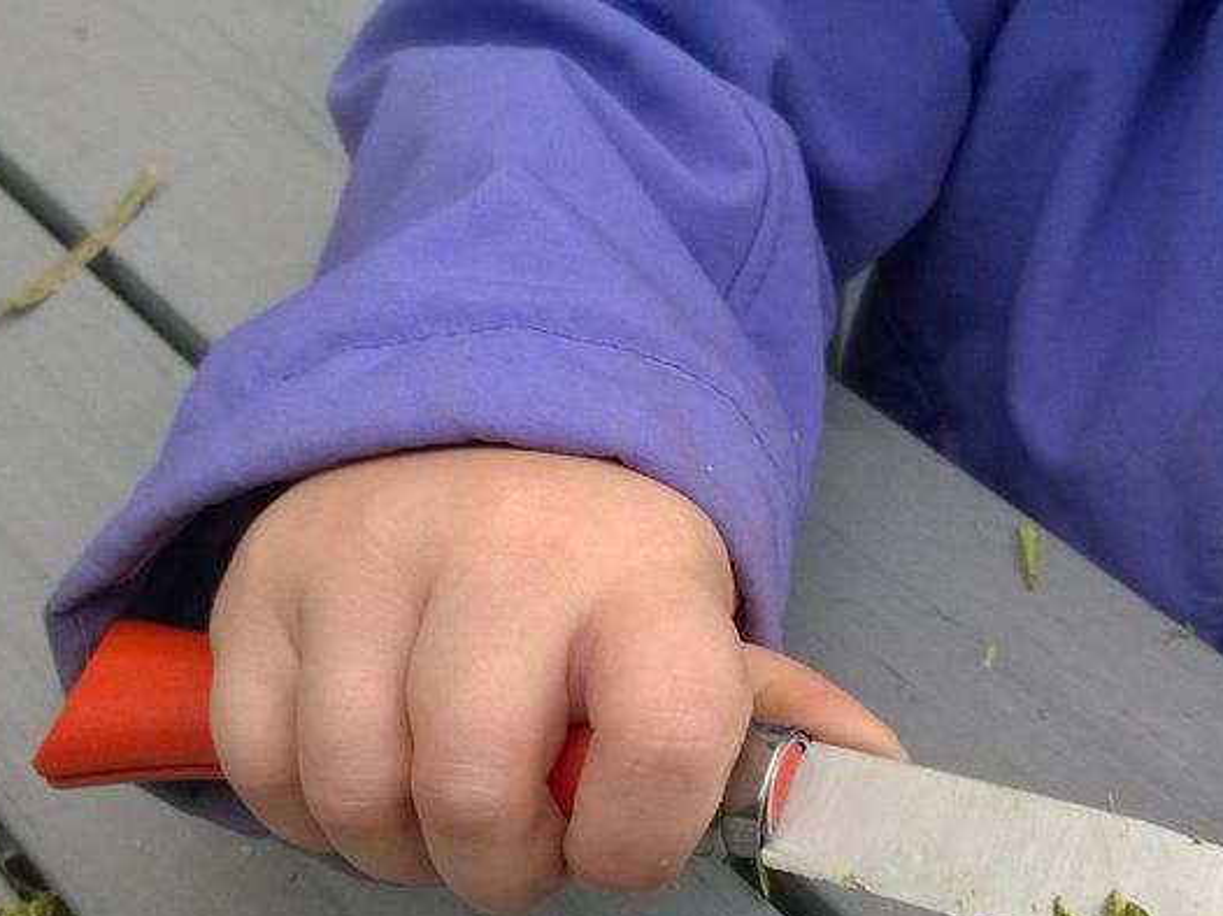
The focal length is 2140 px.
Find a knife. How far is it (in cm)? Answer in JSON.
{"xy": [896, 845], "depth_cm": 24.7}
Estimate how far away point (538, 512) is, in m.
0.258
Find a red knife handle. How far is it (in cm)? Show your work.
Pixel: (175, 728)
Edges: (66, 705), (782, 786)
Size in pixels = √((782 − 66)² + (786 − 705)²) = 721 px
Real size ≈ 9.0 cm
Distance = focal length × real size / size in pixels = 2140 × 9.0 / 721 = 26.7 cm
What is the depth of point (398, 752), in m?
0.251
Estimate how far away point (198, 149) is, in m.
0.407
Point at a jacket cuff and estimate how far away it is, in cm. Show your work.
Pixel: (426, 410)
Edges: (96, 535), (784, 426)
Size in pixels = √((784 − 96)² + (535 − 426)²) = 697 px
Real size ≈ 9.0 cm
Distance = focal length × real size / size in pixels = 2140 × 9.0 / 697 = 27.6 cm
